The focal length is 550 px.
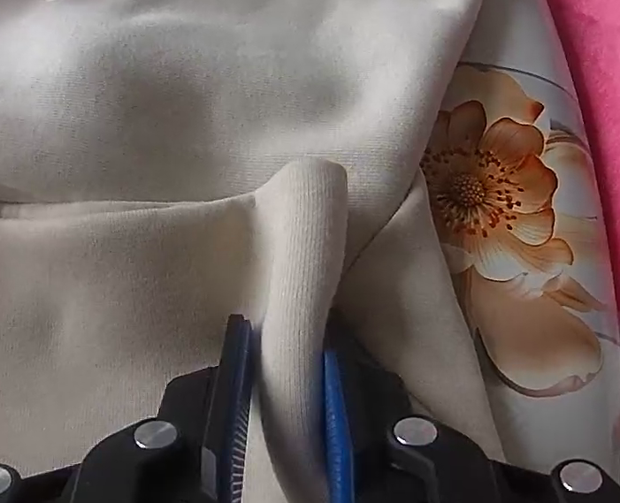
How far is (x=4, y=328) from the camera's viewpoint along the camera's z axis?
0.383 feet

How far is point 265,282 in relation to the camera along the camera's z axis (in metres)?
0.121

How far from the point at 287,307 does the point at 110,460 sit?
5.1 centimetres

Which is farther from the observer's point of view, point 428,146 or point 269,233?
point 428,146

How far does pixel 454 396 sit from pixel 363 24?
12.0 centimetres

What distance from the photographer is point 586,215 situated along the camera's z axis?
0.160m

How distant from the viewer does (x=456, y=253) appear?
147 millimetres

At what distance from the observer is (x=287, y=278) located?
0.115m

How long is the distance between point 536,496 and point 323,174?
0.275ft

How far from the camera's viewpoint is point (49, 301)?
12.0cm

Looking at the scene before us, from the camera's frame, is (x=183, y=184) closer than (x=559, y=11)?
Yes

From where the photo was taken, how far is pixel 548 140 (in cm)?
16.9

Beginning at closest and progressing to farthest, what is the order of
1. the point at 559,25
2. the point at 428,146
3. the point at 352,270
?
the point at 352,270 → the point at 428,146 → the point at 559,25

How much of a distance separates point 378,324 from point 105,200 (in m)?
0.073

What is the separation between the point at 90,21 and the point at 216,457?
0.443 feet

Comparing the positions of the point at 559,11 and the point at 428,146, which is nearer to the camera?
the point at 428,146

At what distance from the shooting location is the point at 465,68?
178mm

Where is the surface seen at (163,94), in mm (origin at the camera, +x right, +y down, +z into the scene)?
(-40, -43, 140)

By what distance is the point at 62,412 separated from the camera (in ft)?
0.370

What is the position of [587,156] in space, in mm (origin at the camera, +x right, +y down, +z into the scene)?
(101, -32, 177)

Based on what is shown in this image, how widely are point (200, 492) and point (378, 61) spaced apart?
131mm

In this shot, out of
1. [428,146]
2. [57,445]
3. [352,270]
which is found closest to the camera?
[57,445]

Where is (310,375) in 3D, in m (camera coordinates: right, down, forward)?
(0.000, 0.025, 0.106)
